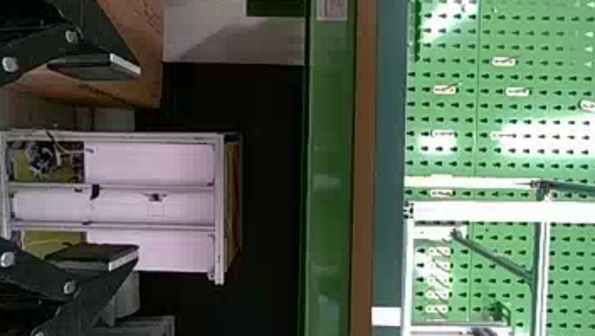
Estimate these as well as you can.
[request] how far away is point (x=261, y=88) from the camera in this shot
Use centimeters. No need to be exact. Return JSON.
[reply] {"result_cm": 125}
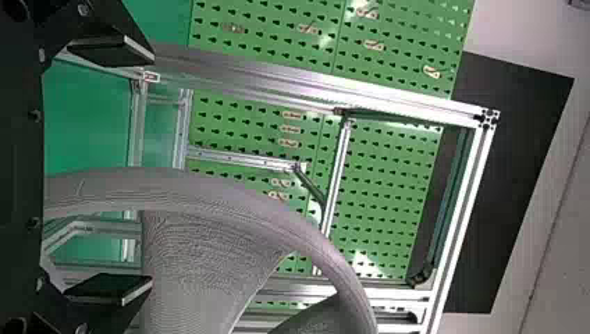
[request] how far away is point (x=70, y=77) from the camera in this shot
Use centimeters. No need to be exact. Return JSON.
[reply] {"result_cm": 39}
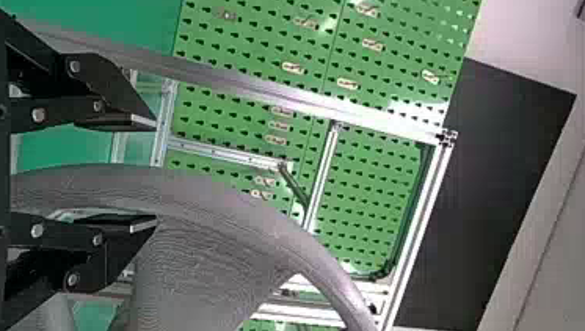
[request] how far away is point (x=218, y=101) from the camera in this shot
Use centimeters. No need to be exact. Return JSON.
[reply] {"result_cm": 112}
